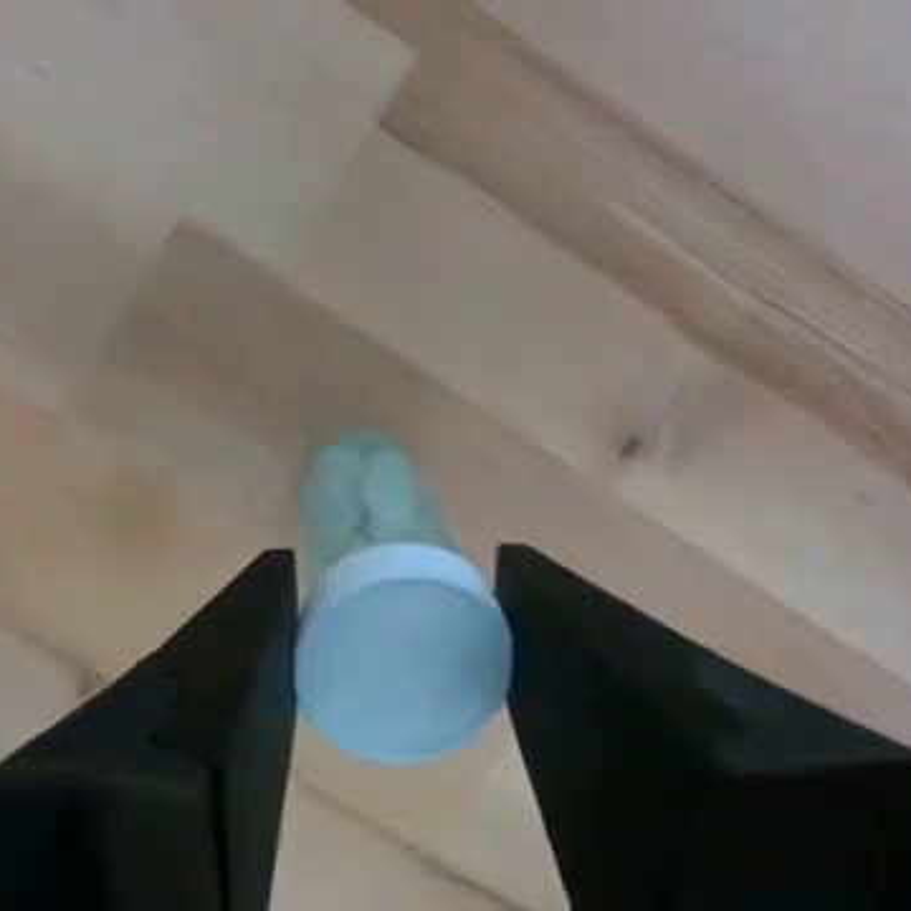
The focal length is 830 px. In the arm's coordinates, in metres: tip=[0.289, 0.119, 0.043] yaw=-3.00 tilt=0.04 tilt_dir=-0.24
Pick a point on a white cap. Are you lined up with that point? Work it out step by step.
White cap: at (403, 654)
Spot straight below the gripper: (415, 589)
Offset right in the picture ≈ -0.001 m
Offset up in the picture ≈ -0.002 m
Picture right, in the arm's axes = (cos(yaw), sin(yaw)) = (cos(-3.00), sin(-3.00)) = (-0.990, -0.141)
Picture up, in the arm's axes = (-sin(yaw), cos(yaw)) = (0.141, -0.990)
Move = offset right × picture right + offset up × picture up = -0.001 × (-0.990, -0.141) + (-0.002) × (0.141, -0.990) = (0.001, 0.002) m
Target = tip + move = (0.289, 0.119) + (0.001, 0.002) = (0.290, 0.121) m
Length of the move = √(0.001² + 0.002²) = 0.002 m
Lined up (within 0.02 m)? 0.002 < 0.02, so yes
